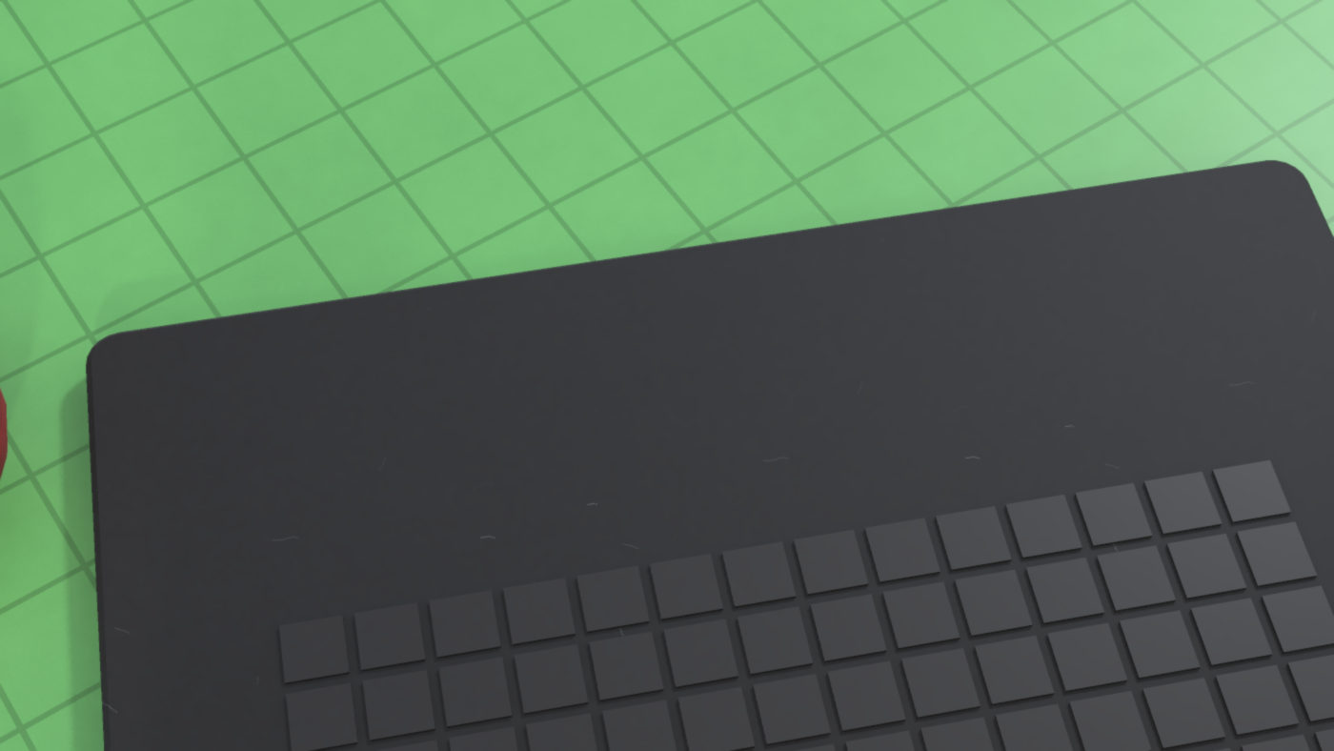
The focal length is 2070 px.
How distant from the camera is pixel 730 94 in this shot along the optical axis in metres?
0.64

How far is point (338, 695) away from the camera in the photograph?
20.12 inches

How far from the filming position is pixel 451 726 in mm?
507

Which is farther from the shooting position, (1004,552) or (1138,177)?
(1138,177)

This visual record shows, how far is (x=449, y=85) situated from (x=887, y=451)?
7.35 inches

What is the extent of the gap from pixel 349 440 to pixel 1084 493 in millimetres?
195

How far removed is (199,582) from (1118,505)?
0.784 feet

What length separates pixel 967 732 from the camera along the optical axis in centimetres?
50.7

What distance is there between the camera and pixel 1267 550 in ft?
1.76

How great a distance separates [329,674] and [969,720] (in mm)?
159

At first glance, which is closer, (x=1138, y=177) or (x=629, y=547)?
(x=629, y=547)

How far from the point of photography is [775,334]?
57.2 cm

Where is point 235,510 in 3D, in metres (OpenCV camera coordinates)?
(-0.113, 0.035, 0.540)

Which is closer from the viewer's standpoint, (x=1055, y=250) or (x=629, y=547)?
(x=629, y=547)

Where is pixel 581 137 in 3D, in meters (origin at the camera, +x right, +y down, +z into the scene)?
(-0.026, -0.072, 0.625)

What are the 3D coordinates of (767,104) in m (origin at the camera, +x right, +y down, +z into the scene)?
(0.031, -0.083, 0.633)

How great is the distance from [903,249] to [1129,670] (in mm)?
139

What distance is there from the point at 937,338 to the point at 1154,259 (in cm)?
6.9

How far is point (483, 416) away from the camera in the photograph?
0.56m

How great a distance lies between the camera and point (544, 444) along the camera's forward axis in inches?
21.74

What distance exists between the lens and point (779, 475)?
21.56 inches
